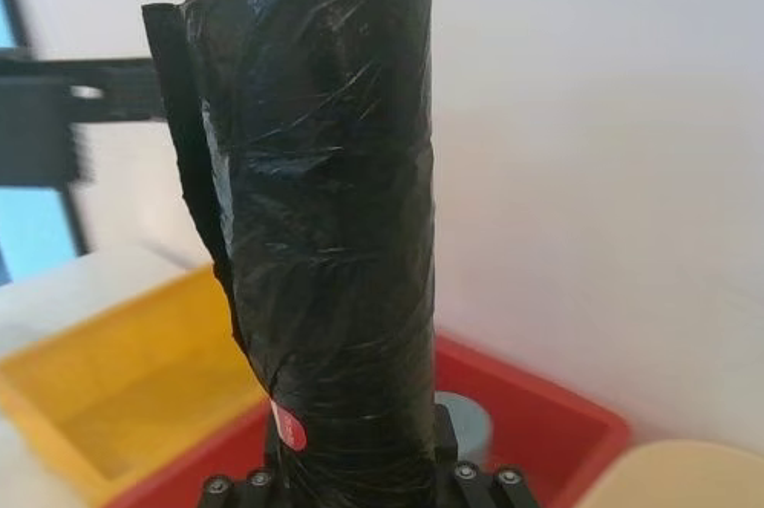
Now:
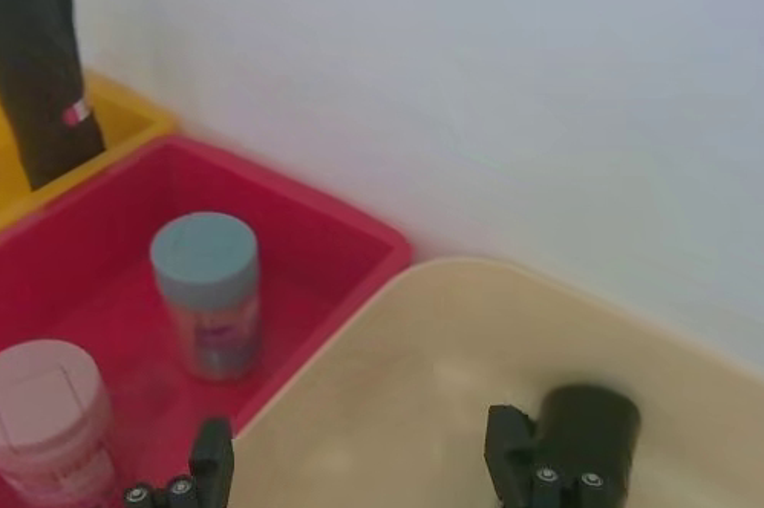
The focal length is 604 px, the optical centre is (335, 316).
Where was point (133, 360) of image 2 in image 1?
out of view
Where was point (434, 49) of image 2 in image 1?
[646, 255]
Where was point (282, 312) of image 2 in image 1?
hidden
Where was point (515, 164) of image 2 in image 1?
[734, 353]
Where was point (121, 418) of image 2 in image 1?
out of view
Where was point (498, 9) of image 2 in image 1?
[712, 225]
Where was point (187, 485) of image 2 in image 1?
on the gripper
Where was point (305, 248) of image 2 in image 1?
[514, 426]
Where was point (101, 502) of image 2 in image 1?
out of view
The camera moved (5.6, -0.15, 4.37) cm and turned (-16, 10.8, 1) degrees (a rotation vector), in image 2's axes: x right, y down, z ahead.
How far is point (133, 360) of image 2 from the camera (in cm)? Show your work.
Same point in image 1: out of view, so can't triangulate
Depth: about 33.7 cm
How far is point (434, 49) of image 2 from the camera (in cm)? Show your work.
Same point in image 1: (646, 255)
Lens distortion: small
Without the rotation = (646, 255) rotated by (16, -10.8, -1) degrees = (526, 82)
Parallax in x = 526 - 434 = 92 px
Pixels from centre = 526 - 335 = 191 px
Depth = (focal length * move right - pixels from centre * move ahead) / parallax = (604 * 5.6 - 191 * 4.37) / 92 = (3382.4 - 834.67) / 92 = 2547.73 / 92 = 27.7 cm
